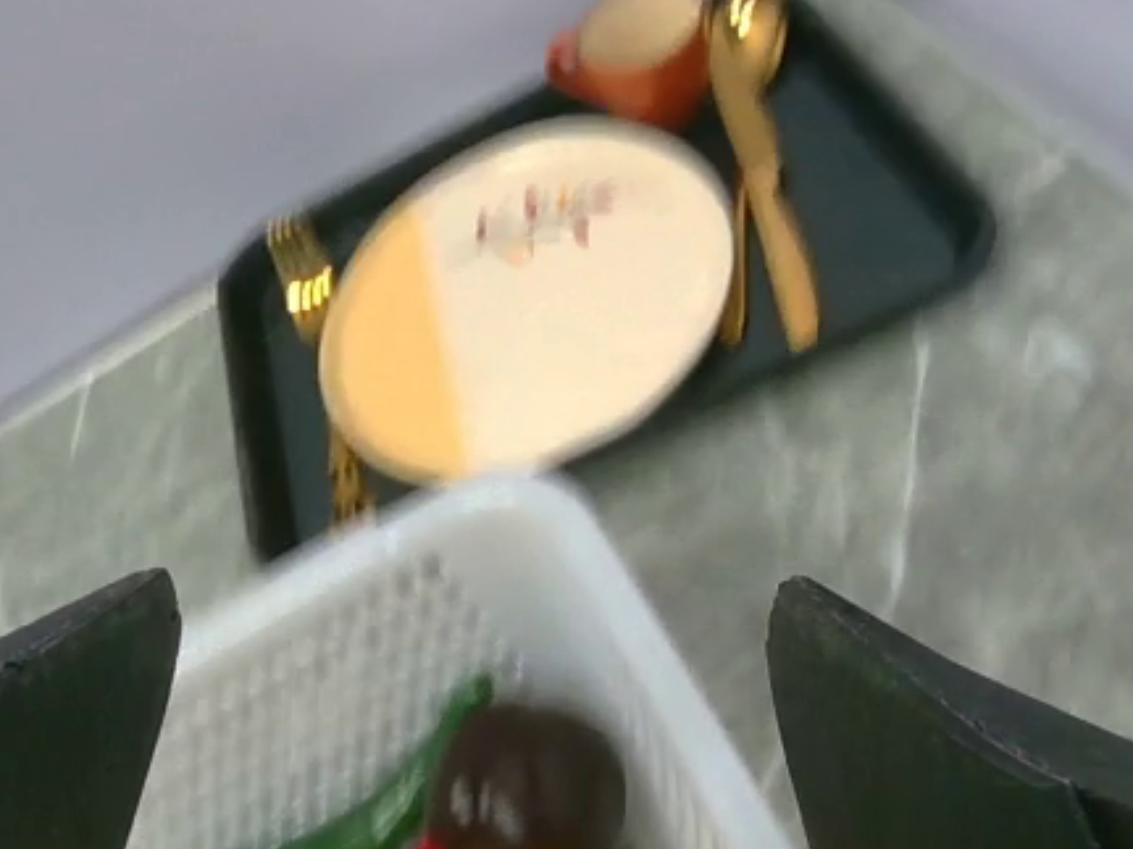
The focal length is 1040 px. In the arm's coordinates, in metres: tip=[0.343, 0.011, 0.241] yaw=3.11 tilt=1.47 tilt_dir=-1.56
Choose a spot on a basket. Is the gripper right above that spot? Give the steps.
Basket: pixel (314, 676)
Spot straight below the gripper: (706, 838)
Gap right in the picture: about -0.133 m
Gap up in the picture: about 0.071 m
Picture right, in the arm's axes = (cos(yaw), sin(yaw)) = (cos(3.11), sin(3.11)) = (-1.000, 0.032)
Picture up, in the arm's axes = (-sin(yaw), cos(yaw)) = (-0.032, -1.000)
Move = gap right * picture right + gap up * picture up = -0.133 * (-1.000, 0.032) + 0.071 * (-0.032, -1.000) = (0.131, -0.075) m
Goal = tip + move = (0.343, 0.011) + (0.131, -0.075) = (0.474, -0.064) m
Length of the move = sqrt(0.131^2 + (-0.075)^2) = 0.151 m
Lined up (within 0.02 m)? 0.151 >= 0.02, so no
